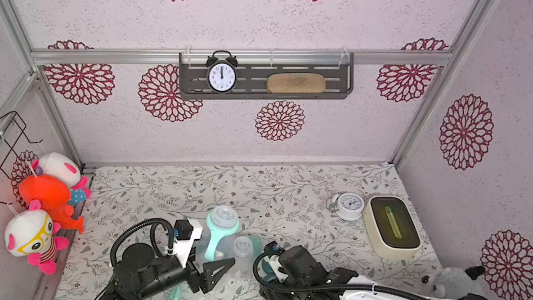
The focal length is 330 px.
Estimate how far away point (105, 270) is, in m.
0.971
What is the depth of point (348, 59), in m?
0.931
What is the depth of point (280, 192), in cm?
116.2
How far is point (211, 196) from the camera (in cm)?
114.7
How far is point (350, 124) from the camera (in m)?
1.156
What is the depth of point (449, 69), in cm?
96.3
